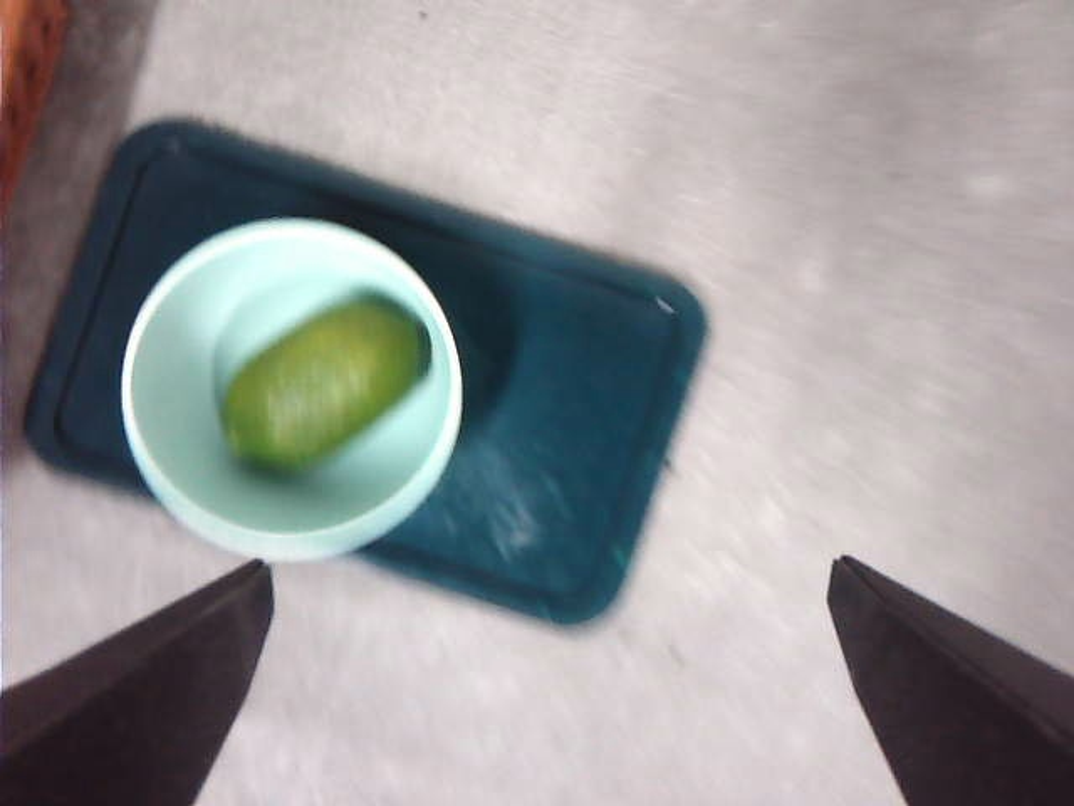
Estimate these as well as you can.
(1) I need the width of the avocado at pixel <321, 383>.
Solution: Roughly 4.5 cm
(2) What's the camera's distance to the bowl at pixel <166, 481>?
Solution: Roughly 27.4 cm
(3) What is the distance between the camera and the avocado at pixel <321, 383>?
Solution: Roughly 28.2 cm
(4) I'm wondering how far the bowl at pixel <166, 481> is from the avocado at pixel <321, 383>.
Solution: Roughly 6.4 cm
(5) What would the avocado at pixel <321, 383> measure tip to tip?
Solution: Roughly 8.7 cm
